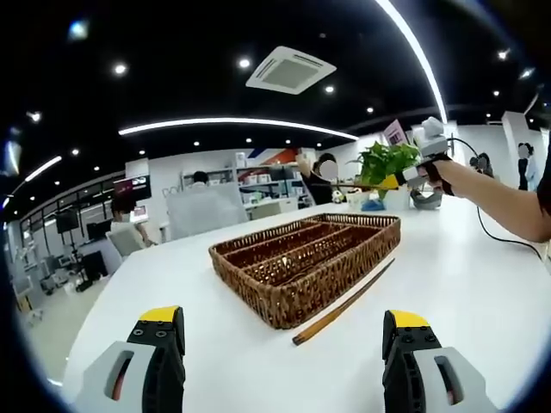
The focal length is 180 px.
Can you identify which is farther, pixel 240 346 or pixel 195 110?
pixel 195 110

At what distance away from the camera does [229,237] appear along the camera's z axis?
2.166 feet

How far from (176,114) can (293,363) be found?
12.699ft

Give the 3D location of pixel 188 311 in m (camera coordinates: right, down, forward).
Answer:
(-0.137, 0.123, 0.208)

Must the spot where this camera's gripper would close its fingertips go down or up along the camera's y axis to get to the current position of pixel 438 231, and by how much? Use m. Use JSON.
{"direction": "up", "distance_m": 0.029}

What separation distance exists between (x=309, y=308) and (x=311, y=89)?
142.44 inches

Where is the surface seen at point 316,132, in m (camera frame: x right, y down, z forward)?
(1.005, -3.017, 5.395)

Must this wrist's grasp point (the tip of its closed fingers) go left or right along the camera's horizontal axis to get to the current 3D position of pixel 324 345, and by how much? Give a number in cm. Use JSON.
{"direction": "right", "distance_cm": 3.7}

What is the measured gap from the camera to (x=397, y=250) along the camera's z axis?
12.07 inches

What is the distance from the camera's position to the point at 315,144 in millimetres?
5710

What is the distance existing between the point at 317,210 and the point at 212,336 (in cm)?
95.6

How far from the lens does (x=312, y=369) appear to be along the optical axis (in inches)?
4.37

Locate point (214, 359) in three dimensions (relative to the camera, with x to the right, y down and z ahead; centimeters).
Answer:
(-6.7, 12.8, 12.7)

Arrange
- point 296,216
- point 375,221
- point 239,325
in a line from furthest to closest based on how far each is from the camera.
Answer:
1. point 296,216
2. point 375,221
3. point 239,325

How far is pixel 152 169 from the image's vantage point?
4.140 metres

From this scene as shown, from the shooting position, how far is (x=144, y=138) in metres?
3.082

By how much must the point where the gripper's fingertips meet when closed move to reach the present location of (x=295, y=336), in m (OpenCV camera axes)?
(0.012, 0.057, 0.024)

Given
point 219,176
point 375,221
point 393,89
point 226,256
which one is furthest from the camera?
point 219,176

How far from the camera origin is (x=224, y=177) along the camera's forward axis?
17.797ft

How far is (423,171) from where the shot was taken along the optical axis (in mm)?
260

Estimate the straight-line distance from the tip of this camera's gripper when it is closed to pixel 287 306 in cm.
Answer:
5.0

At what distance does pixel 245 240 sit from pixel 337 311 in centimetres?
27.2

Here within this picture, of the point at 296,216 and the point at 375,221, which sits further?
the point at 296,216

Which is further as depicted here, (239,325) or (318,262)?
(318,262)

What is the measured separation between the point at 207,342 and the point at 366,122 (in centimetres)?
543.7

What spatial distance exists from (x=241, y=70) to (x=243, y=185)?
12.886 feet

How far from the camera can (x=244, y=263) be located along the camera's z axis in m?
0.316
